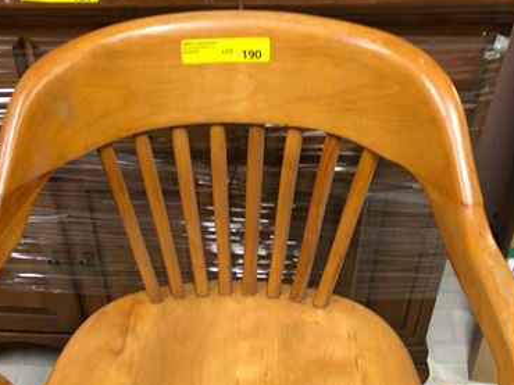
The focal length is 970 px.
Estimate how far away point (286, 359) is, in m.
1.25
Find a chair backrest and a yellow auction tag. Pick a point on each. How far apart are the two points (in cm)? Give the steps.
Chair backrest: at (216, 99), depth ~ 114.7 cm
Yellow auction tag: at (225, 50), depth ~ 111.0 cm
Offset across the image ~ 4.9 cm
Depth offset = 114.7 - 111.0 = 3.7 cm
Distance = sqrt(offset across the image**2 + depth offset**2) = sqrt(4.9**2 + 3.7**2) = 6.1 cm
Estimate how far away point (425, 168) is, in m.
1.09
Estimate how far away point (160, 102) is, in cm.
114.8
